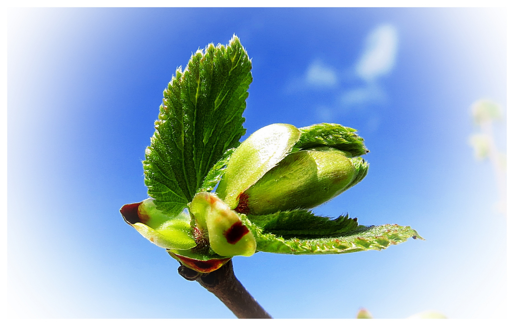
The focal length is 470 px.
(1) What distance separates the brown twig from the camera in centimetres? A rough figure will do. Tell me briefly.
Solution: It's 5 centimeters away.
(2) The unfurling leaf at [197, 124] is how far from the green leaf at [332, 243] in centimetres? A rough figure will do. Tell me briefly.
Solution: Close to 2 centimeters.
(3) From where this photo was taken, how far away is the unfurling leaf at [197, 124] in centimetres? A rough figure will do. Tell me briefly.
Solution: The depth is 5 centimeters.
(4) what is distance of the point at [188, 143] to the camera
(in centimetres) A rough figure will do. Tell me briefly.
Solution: The camera is 5 centimeters from the point at [188, 143].
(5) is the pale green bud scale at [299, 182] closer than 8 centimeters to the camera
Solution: Yep.
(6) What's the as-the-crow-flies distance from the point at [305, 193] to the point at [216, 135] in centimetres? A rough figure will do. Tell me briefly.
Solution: Around 1 centimeter, point to point.
